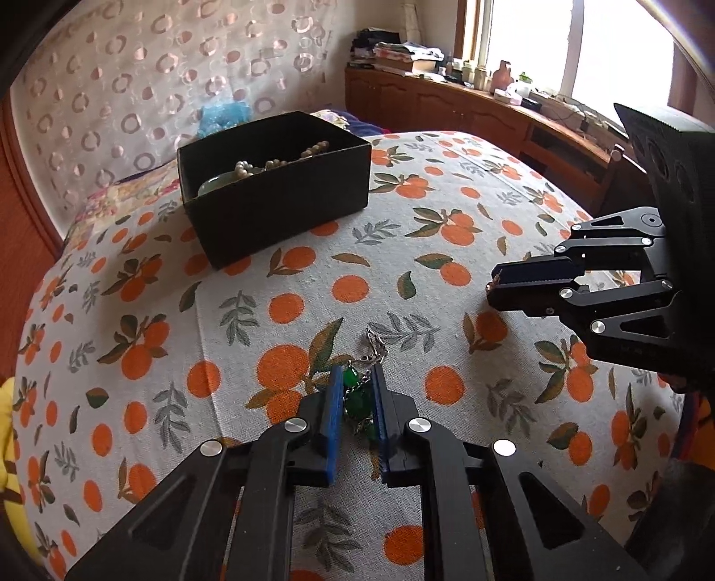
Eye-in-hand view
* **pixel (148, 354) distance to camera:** 5.1 in
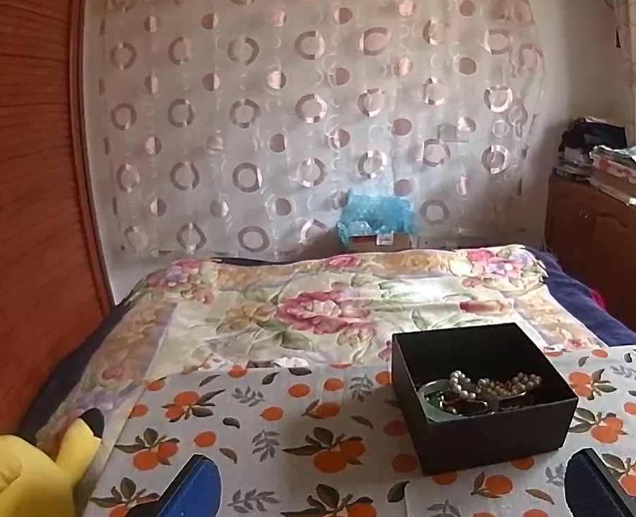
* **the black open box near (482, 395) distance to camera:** 13.4 in
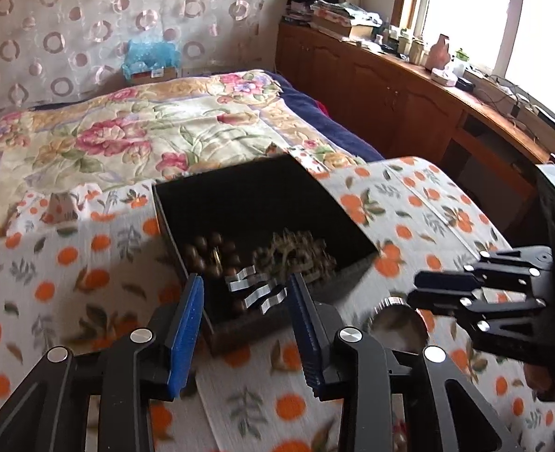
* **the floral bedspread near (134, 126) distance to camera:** 34.6 in
